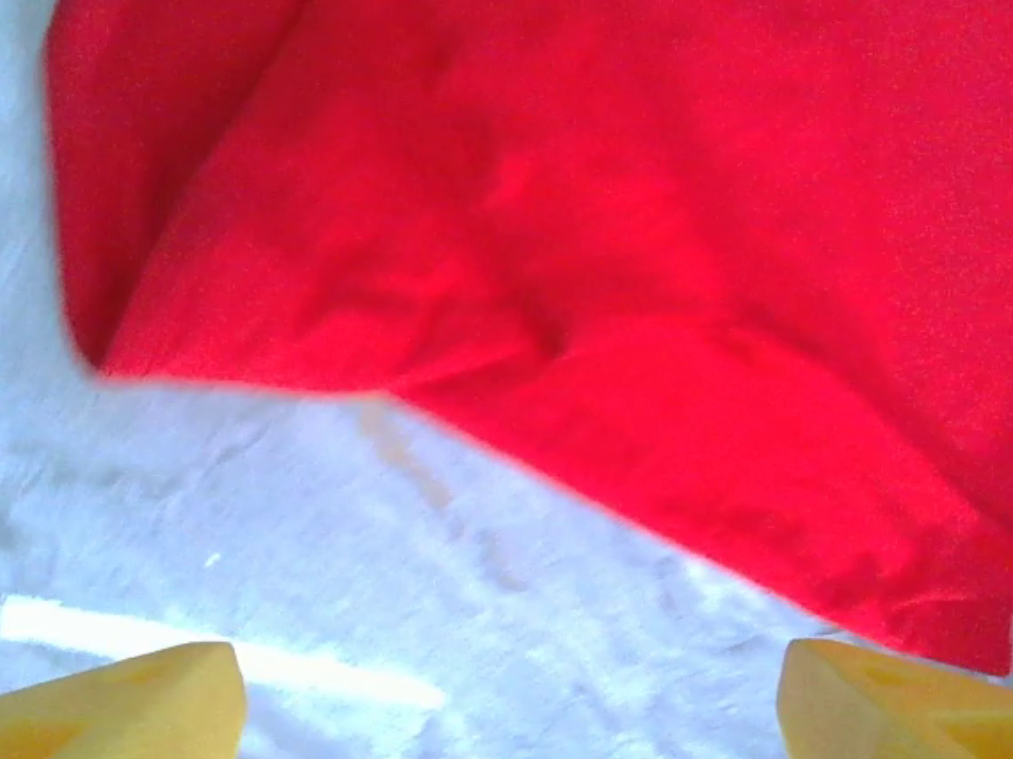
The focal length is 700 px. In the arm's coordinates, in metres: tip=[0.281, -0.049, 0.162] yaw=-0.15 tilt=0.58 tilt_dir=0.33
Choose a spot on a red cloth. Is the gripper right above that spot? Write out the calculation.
Red cloth: pixel (709, 251)
Where the gripper would land: (273, 450)
Gap right in the image ≈ 0.174 m
Gap up in the image ≈ 0.064 m
Image right, in the arm's axes = (cos(yaw), sin(yaw)) = (cos(-0.15), sin(-0.15)) = (0.989, -0.149)
Image up, in the arm's axes = (-sin(yaw), cos(yaw)) = (0.149, 0.989)
Move = gap right × image right + gap up × image up = 0.174 × (0.989, -0.149) + 0.064 × (0.149, 0.989) = (0.182, 0.037) m
Goal = tip + move = (0.281, -0.049) + (0.182, 0.037) = (0.463, -0.012) m
Distance to move = √(0.182² + 0.037²) = 0.186 m
Lined up (within 0.02 m)? 0.186 ≥ 0.02, so no
